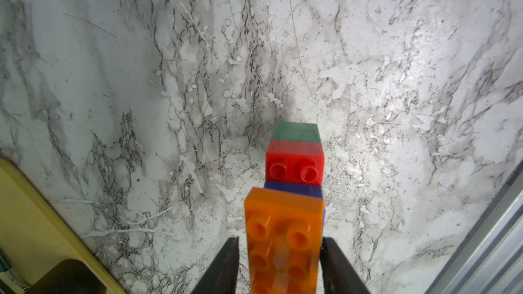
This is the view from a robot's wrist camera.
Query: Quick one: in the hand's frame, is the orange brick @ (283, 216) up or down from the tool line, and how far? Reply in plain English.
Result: In the gripper frame, the vertical correction needed to align with the orange brick is 2.5 cm up.
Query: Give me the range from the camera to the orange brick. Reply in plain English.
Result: The orange brick lies at roughly 7.9 cm from the camera.
